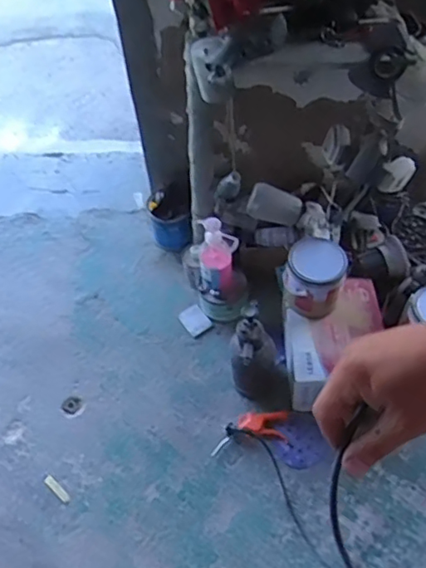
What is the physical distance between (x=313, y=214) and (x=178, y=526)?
2.965 ft

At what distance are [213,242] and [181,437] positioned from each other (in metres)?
0.544

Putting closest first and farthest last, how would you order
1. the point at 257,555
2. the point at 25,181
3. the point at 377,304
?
the point at 257,555 → the point at 377,304 → the point at 25,181

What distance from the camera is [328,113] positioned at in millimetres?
1541

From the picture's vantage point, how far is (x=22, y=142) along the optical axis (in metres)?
2.465

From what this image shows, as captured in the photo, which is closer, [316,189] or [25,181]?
[316,189]

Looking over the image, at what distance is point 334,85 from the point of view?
1.430 meters

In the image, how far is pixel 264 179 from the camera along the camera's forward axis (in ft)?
5.696

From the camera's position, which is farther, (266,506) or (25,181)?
(25,181)

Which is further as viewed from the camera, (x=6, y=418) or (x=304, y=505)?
(x=6, y=418)

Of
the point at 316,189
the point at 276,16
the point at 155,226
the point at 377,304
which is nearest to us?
the point at 276,16

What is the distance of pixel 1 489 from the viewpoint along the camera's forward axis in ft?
4.959

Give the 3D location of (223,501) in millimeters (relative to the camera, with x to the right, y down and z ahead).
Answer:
(28, 545, 1448)

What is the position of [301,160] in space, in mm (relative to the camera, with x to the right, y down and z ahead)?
(271, -381, 1692)

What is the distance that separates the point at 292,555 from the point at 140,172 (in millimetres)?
1408

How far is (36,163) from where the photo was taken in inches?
92.40

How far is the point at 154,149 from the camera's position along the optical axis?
71.68 inches

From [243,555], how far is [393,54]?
117.3 centimetres

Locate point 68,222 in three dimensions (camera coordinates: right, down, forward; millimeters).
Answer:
(-537, -233, 2068)

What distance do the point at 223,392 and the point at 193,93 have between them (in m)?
0.827

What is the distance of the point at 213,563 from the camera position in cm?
136.7

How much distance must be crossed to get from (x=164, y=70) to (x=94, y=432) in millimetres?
1051

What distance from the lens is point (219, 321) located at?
5.646 feet
